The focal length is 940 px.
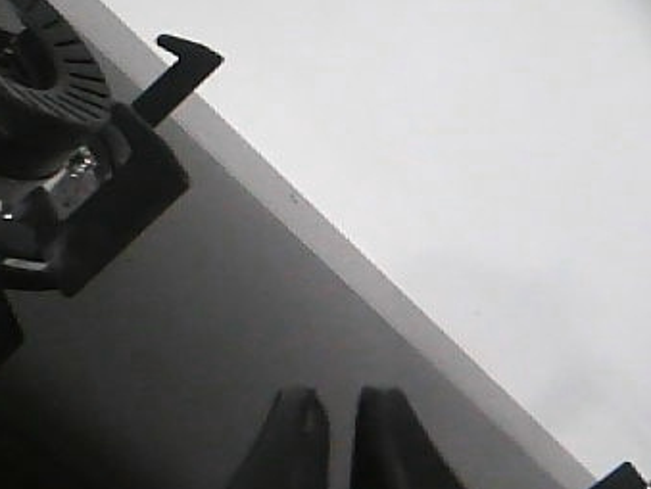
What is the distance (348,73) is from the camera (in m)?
0.59

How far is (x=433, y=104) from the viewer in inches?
23.45

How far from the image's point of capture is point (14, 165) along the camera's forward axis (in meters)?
0.29

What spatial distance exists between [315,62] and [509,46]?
0.398 ft

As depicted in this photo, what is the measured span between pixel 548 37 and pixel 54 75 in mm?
351

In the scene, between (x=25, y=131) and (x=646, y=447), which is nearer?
(x=25, y=131)

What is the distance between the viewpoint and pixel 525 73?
0.59m

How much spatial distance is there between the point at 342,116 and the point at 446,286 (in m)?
0.14

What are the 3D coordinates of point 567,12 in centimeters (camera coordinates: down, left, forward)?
(-14.3, -14.9, 57.5)

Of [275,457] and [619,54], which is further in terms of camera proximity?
[619,54]

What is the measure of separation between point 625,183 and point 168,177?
435 millimetres

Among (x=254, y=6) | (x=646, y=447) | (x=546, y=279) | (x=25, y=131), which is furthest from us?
(x=646, y=447)

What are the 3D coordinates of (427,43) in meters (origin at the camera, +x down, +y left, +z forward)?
(-0.125, -0.063, 0.580)

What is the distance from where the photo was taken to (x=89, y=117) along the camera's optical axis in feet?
1.02

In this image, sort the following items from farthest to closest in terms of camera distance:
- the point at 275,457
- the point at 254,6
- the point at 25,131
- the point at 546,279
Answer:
the point at 546,279, the point at 254,6, the point at 25,131, the point at 275,457

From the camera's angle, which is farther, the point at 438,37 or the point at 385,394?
the point at 438,37

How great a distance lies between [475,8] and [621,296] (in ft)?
0.74

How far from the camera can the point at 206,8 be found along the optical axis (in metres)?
0.57

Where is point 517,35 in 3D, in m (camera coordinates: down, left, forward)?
(-0.130, -0.119, 0.580)

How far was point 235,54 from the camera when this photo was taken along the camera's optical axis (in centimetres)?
58.0

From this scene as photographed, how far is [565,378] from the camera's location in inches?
26.50

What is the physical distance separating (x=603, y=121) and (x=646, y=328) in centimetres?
15.5

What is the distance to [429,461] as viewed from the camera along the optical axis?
9.4 centimetres
